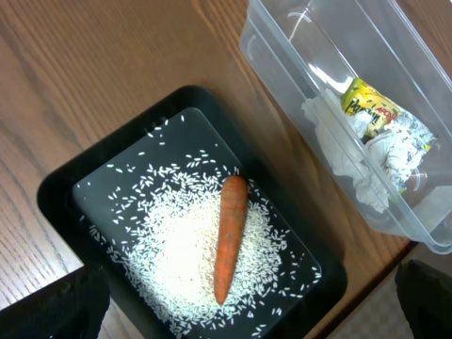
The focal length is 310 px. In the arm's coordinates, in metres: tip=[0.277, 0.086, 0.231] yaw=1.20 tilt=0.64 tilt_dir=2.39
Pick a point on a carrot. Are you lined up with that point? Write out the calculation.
Carrot: at (234, 189)
Spot straight below the gripper: (189, 230)
Offset right in the picture: about 0.042 m
Offset up in the picture: about 0.042 m
Picture right, in the arm's axes = (cos(yaw), sin(yaw)) = (cos(1.20), sin(1.20)) = (0.362, 0.932)
Picture up, in the arm's axes = (-sin(yaw), cos(yaw)) = (-0.932, 0.362)
Move = offset right * picture right + offset up * picture up = 0.042 * (0.362, 0.932) + 0.042 * (-0.932, 0.362) = (-0.024, 0.054) m
Goal = tip + move = (0.277, 0.086) + (-0.024, 0.054) = (0.253, 0.140) m
Length of the move = sqrt((-0.024)^2 + 0.054^2) = 0.059 m
Lined up (within 0.02 m)? 0.059 >= 0.02, so no
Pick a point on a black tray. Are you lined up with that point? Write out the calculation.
Black tray: at (207, 133)
Spot straight below the gripper: (189, 230)
Offset right in the picture: about 0.016 m
Offset up in the picture: about 0.105 m
Picture right, in the arm's axes = (cos(yaw), sin(yaw)) = (cos(1.20), sin(1.20)) = (0.362, 0.932)
Picture up, in the arm's axes = (-sin(yaw), cos(yaw)) = (-0.932, 0.362)
Move = offset right * picture right + offset up * picture up = 0.016 * (0.362, 0.932) + 0.105 * (-0.932, 0.362) = (-0.092, 0.053) m
Goal = tip + move = (0.277, 0.086) + (-0.092, 0.053) = (0.185, 0.139) m
Length of the move = sqrt((-0.092)^2 + 0.053^2) = 0.106 m
Lined up (within 0.02 m)? 0.106 >= 0.02, so no
